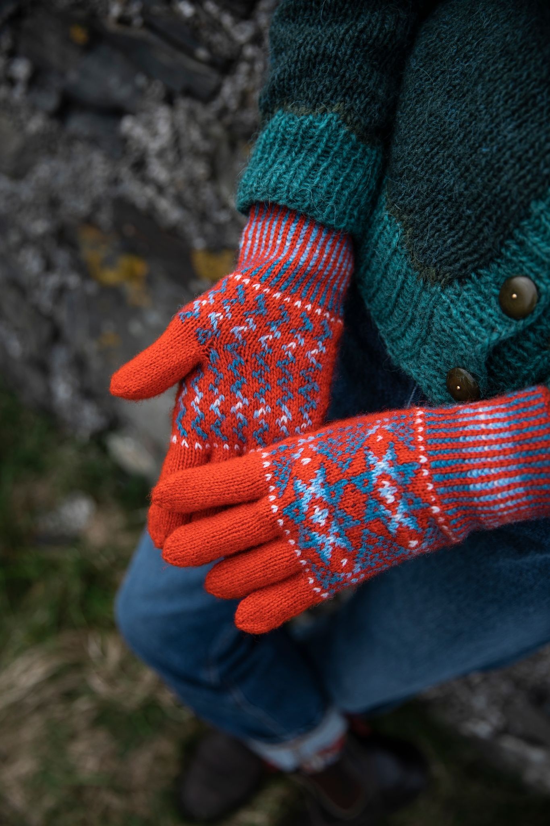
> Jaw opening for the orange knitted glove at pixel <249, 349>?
4.7 inches wide.
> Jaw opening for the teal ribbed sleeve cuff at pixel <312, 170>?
3.5 inches wide.
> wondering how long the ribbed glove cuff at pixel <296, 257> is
Probably 3.3 inches.
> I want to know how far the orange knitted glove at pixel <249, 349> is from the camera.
I'd estimate 21.9 inches.
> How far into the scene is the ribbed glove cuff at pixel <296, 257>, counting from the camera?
About 22.1 inches from the camera.
